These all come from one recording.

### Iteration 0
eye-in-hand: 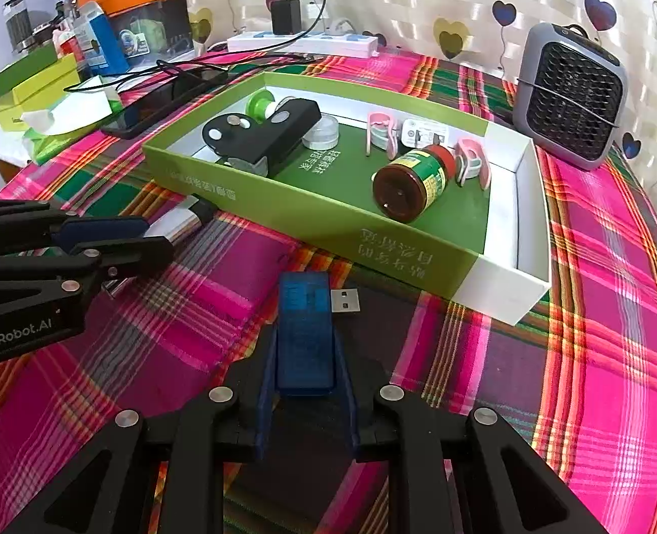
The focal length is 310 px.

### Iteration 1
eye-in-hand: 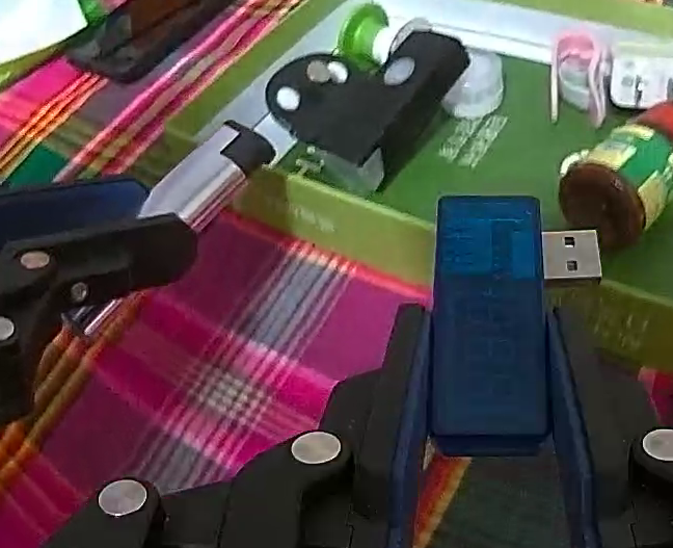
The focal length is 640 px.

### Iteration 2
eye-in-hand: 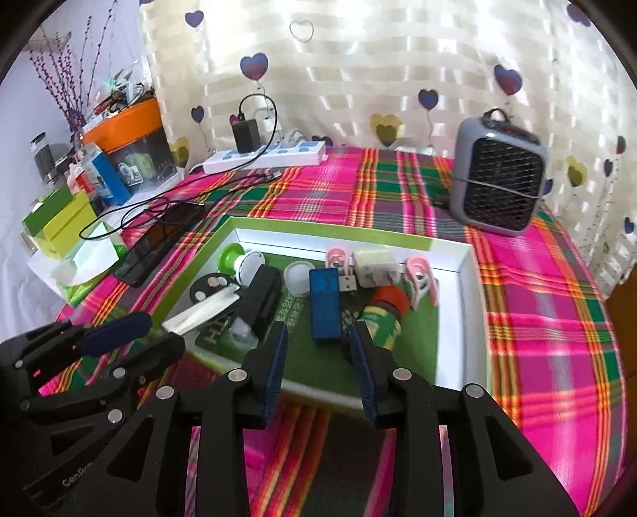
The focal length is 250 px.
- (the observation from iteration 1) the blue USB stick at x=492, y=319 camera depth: 12 centimeters
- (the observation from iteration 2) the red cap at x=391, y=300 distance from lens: 16 centimeters
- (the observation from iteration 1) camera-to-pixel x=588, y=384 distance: 9 centimeters
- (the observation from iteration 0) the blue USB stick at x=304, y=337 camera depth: 12 centimeters
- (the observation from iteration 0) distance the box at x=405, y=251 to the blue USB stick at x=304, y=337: 6 centimeters
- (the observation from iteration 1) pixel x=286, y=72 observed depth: 26 centimeters
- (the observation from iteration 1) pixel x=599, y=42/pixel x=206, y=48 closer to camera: pixel x=599, y=42
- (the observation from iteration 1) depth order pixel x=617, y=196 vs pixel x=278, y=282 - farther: pixel x=278, y=282
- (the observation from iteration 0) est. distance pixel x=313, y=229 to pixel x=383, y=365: 7 centimeters
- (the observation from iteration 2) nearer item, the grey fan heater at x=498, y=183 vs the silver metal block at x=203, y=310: the silver metal block
